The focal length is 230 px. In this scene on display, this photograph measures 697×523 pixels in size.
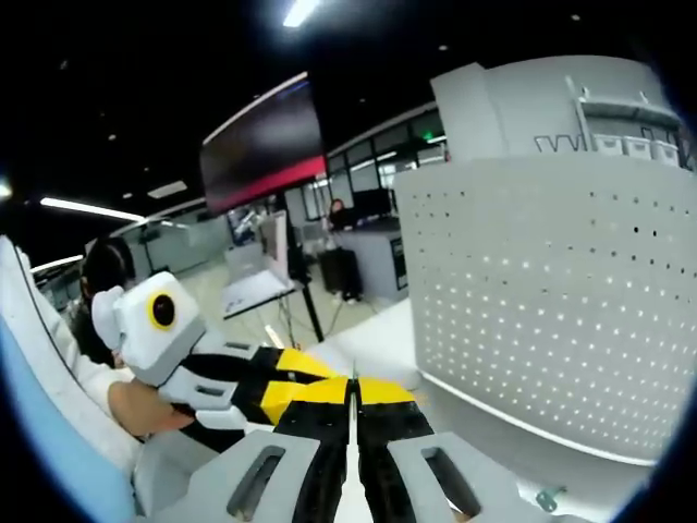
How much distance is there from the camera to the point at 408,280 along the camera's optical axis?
0.369 meters

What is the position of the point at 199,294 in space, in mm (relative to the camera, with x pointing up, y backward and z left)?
(-478, -3747, 2956)

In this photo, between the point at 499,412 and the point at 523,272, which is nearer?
the point at 523,272

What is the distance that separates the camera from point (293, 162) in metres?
0.587

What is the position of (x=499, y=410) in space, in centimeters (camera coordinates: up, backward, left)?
(-22.5, -26.3, -23.5)

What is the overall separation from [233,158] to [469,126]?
2.539 metres

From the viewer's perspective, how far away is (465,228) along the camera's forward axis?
9.89 inches

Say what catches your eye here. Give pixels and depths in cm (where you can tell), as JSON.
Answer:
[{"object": "table", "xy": [370, 338], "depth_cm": 58.2}, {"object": "dark hanging screen", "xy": [261, 147], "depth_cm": 60.7}, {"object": "perforated panel", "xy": [555, 283]}]

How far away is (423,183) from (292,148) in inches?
17.91

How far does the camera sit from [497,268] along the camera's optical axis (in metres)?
0.230

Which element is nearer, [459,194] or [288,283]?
[459,194]

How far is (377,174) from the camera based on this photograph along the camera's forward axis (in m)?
4.189

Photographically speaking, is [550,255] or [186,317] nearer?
[186,317]

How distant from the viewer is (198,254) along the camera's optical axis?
4646mm

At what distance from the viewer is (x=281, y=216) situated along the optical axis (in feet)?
2.357

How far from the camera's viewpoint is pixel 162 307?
4.68 inches

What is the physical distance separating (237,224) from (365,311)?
3434mm

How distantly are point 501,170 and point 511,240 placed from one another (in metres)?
0.075
